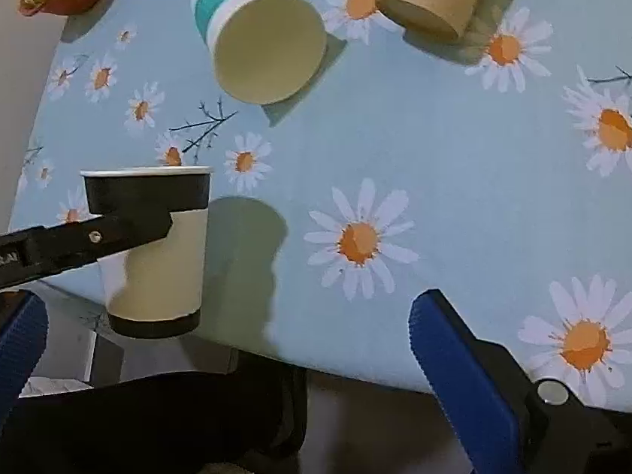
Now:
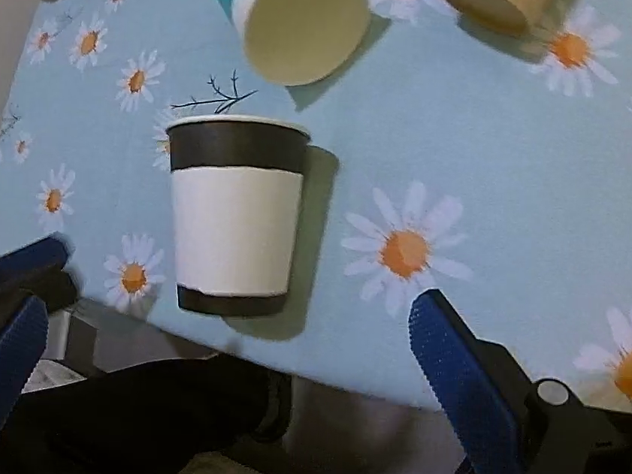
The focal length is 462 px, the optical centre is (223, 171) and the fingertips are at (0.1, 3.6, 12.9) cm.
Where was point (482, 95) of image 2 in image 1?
[424, 99]
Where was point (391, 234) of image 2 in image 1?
[347, 227]
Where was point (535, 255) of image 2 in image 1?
[475, 237]
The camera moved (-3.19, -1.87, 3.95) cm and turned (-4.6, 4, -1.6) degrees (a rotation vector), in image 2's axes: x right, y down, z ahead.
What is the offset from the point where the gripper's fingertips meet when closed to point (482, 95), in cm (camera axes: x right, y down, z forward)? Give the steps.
In image 1: (424, 99)
Lens distortion: too large to triangulate
Estimated depth ~ 20.1 cm
Right of the camera ~ 12.8 cm
Down from the camera ~ -3.7 cm
Offset = (right, down, depth) - fingertips = (12.8, -3.7, 20.1) - (0.1, 3.6, 12.9) = (12.7, -7.3, 7.2) cm
If I closed now, would that point be between the fingertips? no
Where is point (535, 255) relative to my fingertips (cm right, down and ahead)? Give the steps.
In image 1: (475, 237)
Lens distortion: too large to triangulate
Estimated depth ~ 16.9 cm
Right of the camera ~ 13.9 cm
Down from the camera ~ 3.7 cm
Offset = (right, down, depth) - fingertips = (13.9, 3.7, 16.9) - (0.1, 3.6, 12.9) = (13.8, 0.1, 4.0) cm
If I closed now, would that point be between the fingertips? no
